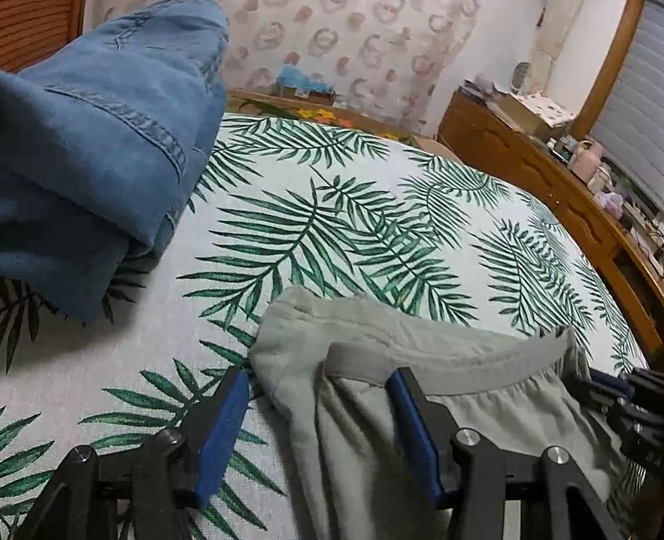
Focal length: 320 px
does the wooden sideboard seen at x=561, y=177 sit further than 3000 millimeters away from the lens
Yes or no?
no
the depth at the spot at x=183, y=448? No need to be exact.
67 millimeters, roughly.
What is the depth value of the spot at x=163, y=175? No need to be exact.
Depth: 119 millimeters.
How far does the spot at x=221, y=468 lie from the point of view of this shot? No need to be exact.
About 74 millimeters.
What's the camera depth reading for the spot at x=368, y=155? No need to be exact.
The depth is 342 millimeters.
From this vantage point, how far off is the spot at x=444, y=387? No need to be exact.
I'd estimate 137 millimeters.
